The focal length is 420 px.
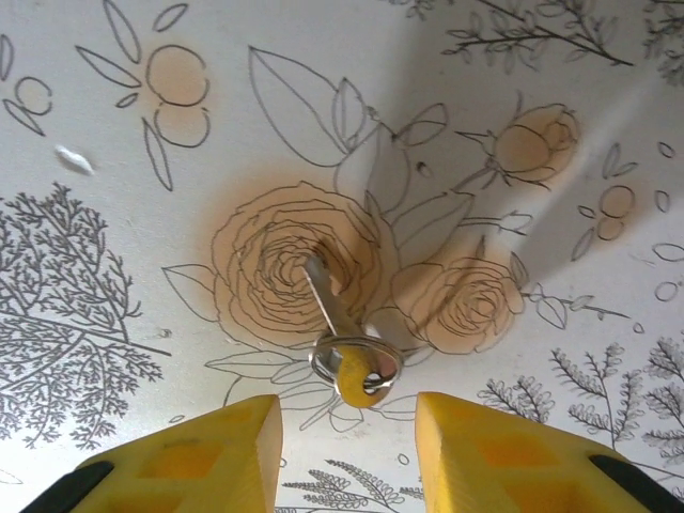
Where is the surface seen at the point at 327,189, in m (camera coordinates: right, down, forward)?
(-0.004, -0.013, 0.085)

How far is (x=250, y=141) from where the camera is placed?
3.13 inches

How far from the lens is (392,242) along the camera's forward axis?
9.1cm

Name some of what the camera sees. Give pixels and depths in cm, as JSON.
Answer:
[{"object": "key", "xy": [340, 322], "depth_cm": 9.2}, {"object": "flowered table", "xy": [556, 354], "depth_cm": 11.0}]

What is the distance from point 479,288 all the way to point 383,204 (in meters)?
0.032

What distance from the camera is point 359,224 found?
89 millimetres

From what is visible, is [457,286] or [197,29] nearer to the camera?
[197,29]

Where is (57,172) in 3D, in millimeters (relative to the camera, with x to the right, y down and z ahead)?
(-53, -15, 76)

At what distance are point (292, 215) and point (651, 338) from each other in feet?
0.338

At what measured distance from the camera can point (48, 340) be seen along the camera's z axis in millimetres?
88

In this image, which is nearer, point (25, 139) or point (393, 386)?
point (25, 139)

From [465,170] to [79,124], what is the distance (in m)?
0.075

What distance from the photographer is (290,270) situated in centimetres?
9.0

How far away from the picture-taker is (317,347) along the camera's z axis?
95mm

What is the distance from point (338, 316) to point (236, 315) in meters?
0.022

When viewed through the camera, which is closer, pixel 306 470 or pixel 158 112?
pixel 158 112

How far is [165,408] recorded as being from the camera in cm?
9.8

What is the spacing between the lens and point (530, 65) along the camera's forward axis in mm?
82
